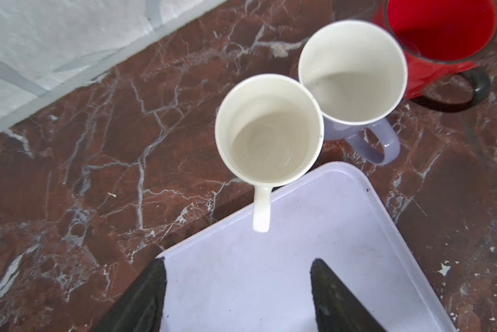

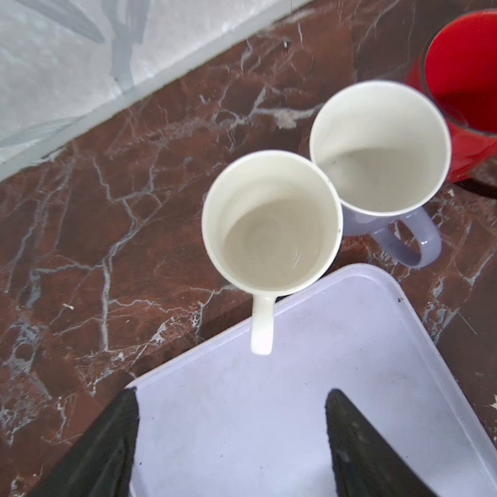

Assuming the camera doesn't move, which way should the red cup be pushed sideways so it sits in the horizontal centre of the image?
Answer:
Left.
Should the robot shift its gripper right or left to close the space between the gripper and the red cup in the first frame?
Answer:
Right.
